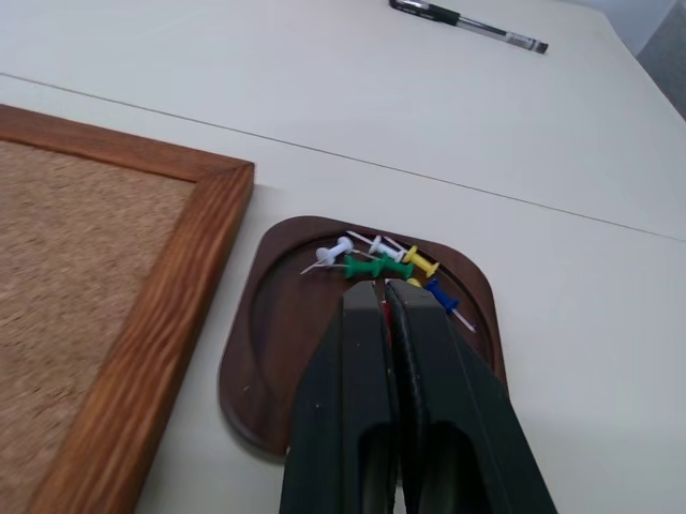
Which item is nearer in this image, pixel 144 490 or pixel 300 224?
pixel 144 490

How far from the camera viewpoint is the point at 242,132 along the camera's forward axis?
21.5 centimetres

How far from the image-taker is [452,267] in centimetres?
17.3

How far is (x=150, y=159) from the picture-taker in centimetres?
16.8

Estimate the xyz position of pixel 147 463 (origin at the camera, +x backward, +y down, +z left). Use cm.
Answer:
(-10.7, 5.3, 4.8)

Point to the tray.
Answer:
[287, 359]

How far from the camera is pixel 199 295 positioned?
132 mm

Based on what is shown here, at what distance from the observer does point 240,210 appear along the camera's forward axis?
16.4cm

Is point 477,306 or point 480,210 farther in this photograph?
point 480,210

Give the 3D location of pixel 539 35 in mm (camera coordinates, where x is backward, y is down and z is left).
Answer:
(-417, -221, -204)

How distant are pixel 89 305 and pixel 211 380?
43 millimetres

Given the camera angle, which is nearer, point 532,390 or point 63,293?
point 63,293

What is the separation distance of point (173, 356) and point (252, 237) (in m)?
0.07

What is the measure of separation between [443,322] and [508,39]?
15.82 inches

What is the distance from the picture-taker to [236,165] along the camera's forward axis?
0.18 meters

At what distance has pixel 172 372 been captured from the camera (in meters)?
0.12

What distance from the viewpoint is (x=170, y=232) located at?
5.77 inches

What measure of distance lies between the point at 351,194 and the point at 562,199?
12.9 centimetres
